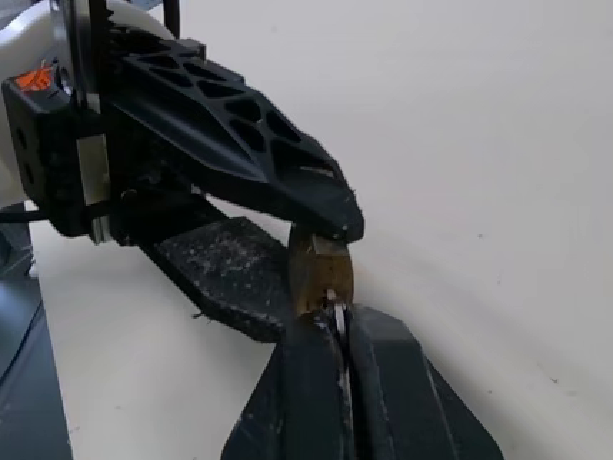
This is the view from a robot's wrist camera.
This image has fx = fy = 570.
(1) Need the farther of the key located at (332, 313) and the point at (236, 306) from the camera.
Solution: the point at (236, 306)
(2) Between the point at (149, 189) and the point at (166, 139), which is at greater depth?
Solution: the point at (149, 189)
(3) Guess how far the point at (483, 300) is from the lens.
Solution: roughly 211 mm
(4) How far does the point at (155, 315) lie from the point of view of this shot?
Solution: roughly 263 mm
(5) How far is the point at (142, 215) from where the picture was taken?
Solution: roughly 158 mm
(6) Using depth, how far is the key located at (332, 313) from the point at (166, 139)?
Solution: roughly 51 mm
